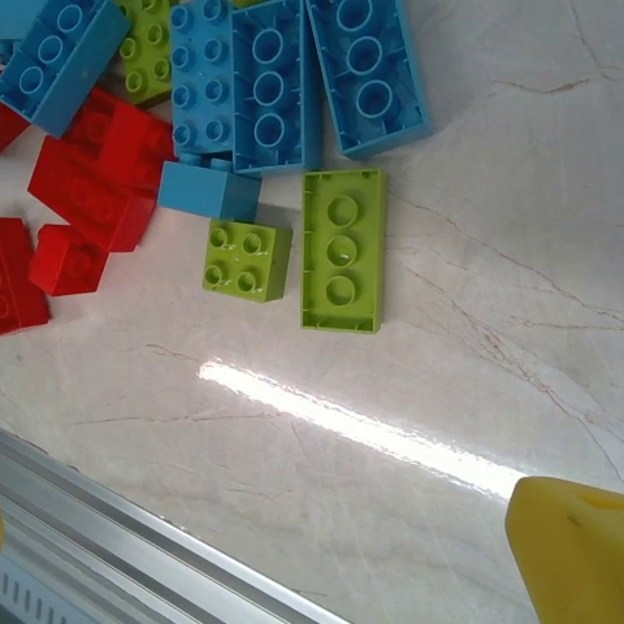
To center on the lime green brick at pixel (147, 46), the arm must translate left.
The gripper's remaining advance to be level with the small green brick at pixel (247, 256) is 137 mm.
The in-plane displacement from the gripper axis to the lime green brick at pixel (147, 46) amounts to 47 mm to the left and 80 mm up.
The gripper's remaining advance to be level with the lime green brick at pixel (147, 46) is 200 mm.
